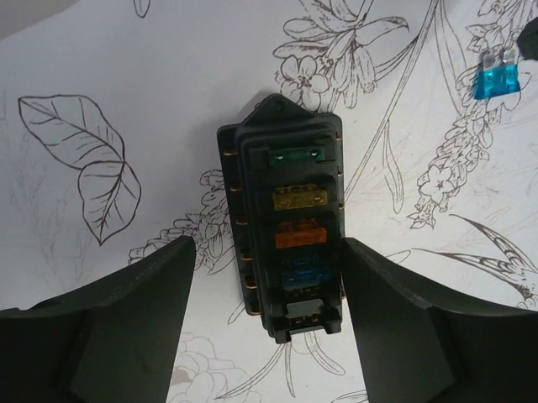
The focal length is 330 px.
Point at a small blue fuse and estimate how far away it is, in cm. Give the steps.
Pixel: (498, 79)
Opposite edges: (492, 53), (497, 95)
Apparent size = √((497 − 492)² + (95 − 53)²) = 42 px
Real size ≈ 1.9 cm
Distance from the camera = focal length × real size / apparent size = 330 × 1.9 / 42 = 14.9 cm
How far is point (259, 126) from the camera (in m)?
0.126
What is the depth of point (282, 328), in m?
0.147
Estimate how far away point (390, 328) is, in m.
0.089
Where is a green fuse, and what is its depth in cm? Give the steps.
Pixel: (299, 154)
Opposite edges: (268, 158), (324, 152)
Apparent size = √((324 − 268)² + (158 − 152)²) = 56 px
Real size ≈ 2.0 cm
Distance from the camera = focal length × real size / apparent size = 330 × 2.0 / 56 = 11.8 cm
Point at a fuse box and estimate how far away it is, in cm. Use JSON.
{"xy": [281, 155], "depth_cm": 11.5}
